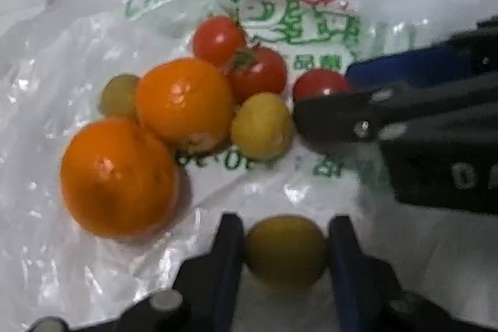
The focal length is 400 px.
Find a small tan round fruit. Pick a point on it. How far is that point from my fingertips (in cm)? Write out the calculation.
Where the fingertips would meet: pixel (281, 232), depth ~ 13.1 cm
Small tan round fruit: pixel (287, 249), depth ~ 10.7 cm
Forward = object depth - fingertip depth = 10.7 - 13.1 = -2.4 cm
Right of the fingertips ~ 0.1 cm
Down from the fingertips ~ -0.1 cm
Distance = sqrt(forward**2 + right**2 + down**2) = sqrt((-2.4)**2 + 0.1**2 + (-0.1)**2) = 2.4 cm
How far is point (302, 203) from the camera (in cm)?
15.0
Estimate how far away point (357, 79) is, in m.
0.170
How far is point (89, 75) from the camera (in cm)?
18.0
